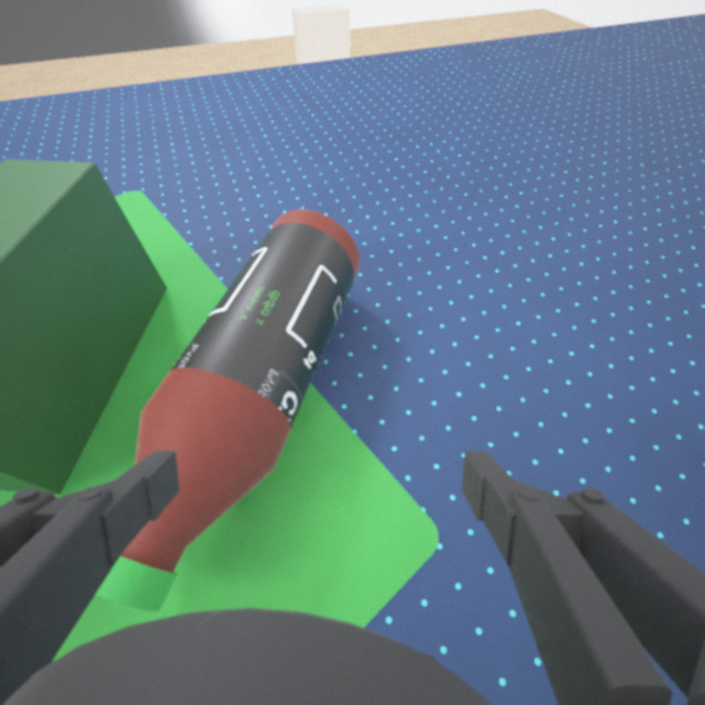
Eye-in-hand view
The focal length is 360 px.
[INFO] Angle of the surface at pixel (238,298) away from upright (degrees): 74
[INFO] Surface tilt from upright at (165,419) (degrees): 61
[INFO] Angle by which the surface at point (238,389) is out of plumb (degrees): 63
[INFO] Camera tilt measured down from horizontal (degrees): 55
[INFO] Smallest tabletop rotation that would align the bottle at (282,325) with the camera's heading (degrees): 16
